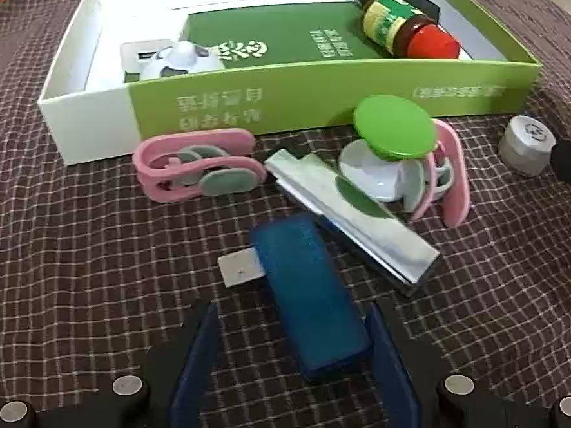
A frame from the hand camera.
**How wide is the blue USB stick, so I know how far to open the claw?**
2.1 centimetres

